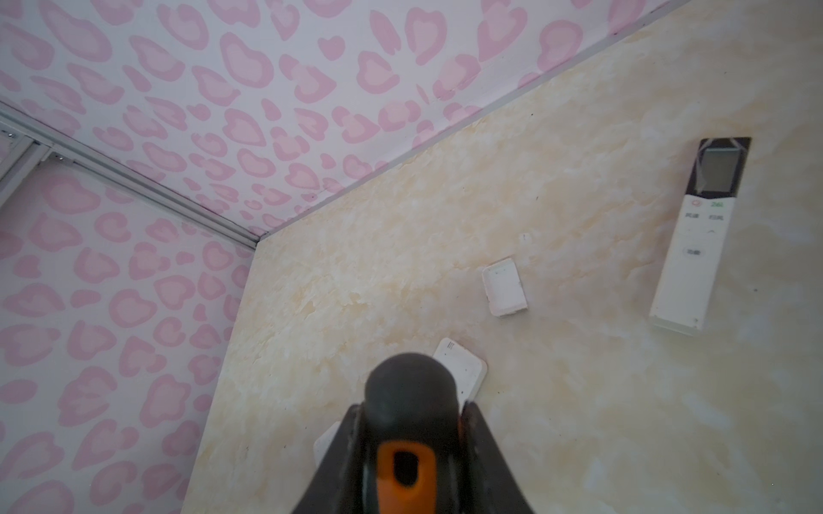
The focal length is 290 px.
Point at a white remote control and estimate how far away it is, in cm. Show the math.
Position in the image: (692, 258)
Endpoints: (673, 329), (728, 138)
Size in the image = √((728 - 673)² + (329 - 138)²) = 199 px
True size ≈ 15.3 cm
Distance from the camera = focal length × true size / size in the image = 290 × 15.3 / 199 = 22.3 cm
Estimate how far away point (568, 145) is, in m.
0.340
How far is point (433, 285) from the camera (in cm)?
37.6
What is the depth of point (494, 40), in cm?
39.5
